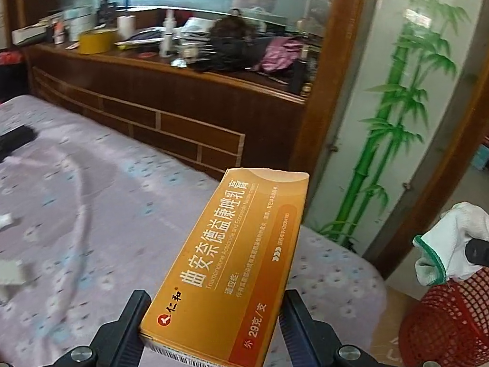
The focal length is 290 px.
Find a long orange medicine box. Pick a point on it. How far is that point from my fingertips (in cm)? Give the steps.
Where the fingertips would meet: at (215, 296), depth ≈ 13.1 cm
Long orange medicine box: at (232, 266), depth ≈ 10.9 cm
Forward = object depth - fingertip depth = 10.9 - 13.1 = -2.2 cm
Right of the fingertips ≈ 0.6 cm
Down from the fingertips ≈ -1.7 cm
Straight-line distance = sqrt(forward^2 + right^2 + down^2) = sqrt((-2.2)^2 + 0.6^2 + (-1.7)^2) = 2.8 cm
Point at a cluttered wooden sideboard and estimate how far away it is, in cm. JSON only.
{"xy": [170, 104], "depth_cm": 58.4}
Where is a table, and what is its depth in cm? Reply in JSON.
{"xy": [104, 199], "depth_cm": 36.4}
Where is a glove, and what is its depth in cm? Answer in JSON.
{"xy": [451, 242], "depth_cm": 14.9}
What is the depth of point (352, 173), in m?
0.616
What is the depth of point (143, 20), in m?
0.687
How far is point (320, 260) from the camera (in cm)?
32.2
